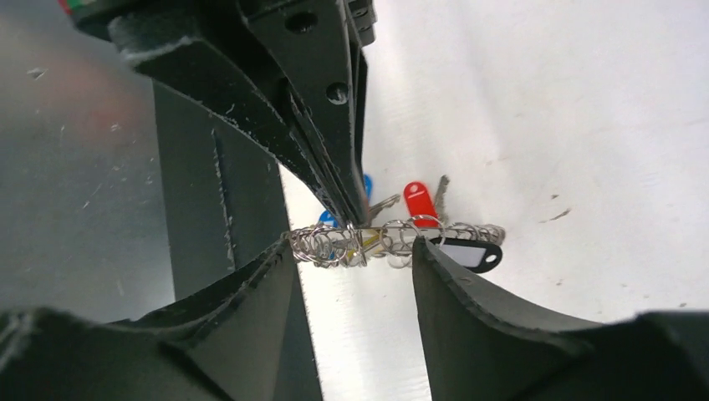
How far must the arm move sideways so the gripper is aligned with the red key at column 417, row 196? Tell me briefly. Should be 2.2 inches right.
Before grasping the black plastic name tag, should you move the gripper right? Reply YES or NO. YES
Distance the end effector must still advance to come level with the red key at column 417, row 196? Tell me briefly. Roughly 4.9 inches.
